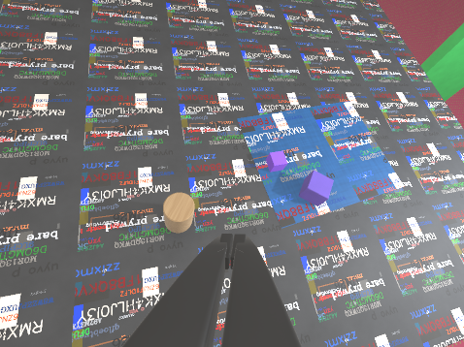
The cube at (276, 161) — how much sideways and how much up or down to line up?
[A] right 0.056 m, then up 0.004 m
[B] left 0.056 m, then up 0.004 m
A
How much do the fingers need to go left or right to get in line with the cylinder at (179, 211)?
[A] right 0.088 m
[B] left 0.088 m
B
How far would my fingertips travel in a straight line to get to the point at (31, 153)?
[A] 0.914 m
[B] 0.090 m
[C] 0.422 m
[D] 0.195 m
C
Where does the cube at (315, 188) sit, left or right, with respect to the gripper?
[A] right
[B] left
A
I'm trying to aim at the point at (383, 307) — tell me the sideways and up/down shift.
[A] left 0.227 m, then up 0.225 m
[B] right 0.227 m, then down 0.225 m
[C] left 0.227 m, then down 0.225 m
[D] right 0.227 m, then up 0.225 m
B
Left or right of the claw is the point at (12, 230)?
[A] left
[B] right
A
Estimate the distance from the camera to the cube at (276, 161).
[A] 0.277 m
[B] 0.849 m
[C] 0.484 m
C
